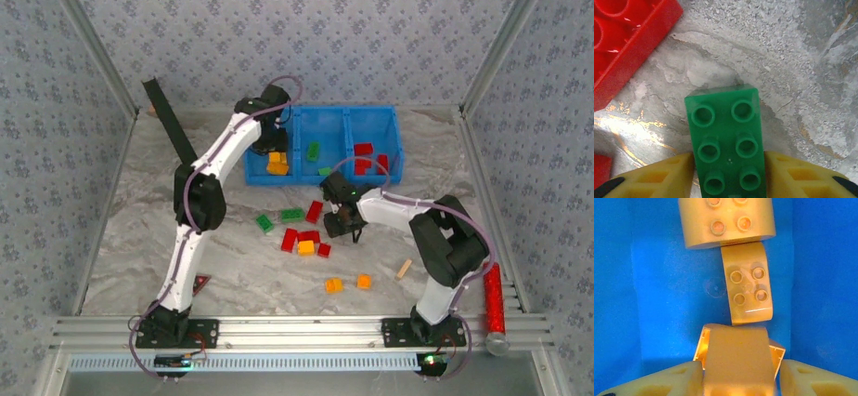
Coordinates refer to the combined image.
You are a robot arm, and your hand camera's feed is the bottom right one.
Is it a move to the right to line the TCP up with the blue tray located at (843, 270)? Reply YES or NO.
YES
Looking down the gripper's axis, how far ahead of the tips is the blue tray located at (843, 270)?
31 millimeters
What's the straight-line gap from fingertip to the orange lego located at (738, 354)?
12 millimeters
